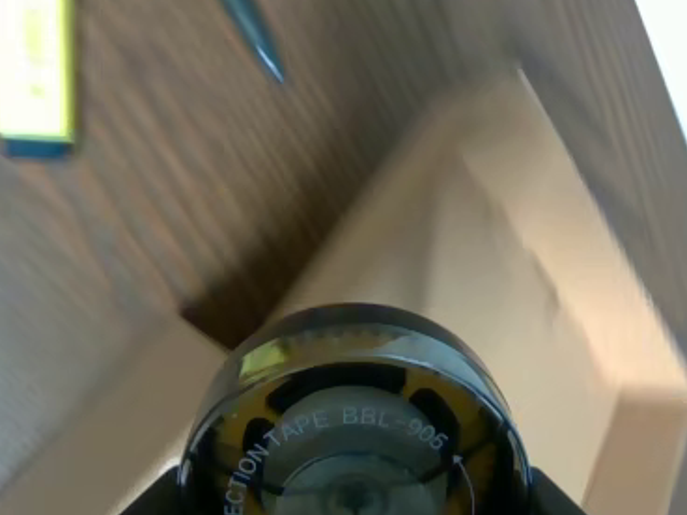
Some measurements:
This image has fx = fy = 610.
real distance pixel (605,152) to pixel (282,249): 227 mm
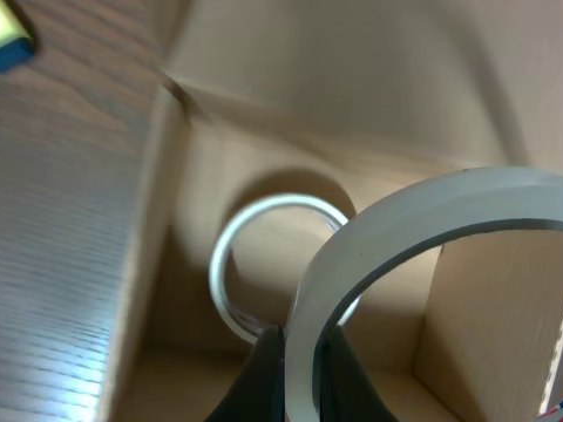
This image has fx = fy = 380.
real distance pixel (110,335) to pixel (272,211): 119 mm
